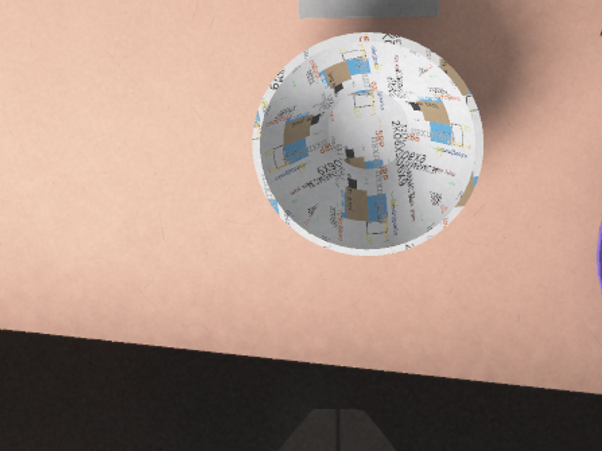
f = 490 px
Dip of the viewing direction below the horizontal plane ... 64°
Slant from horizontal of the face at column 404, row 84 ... 57°
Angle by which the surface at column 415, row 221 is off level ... 62°
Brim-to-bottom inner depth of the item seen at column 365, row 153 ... 6cm
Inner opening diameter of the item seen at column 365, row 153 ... 13cm
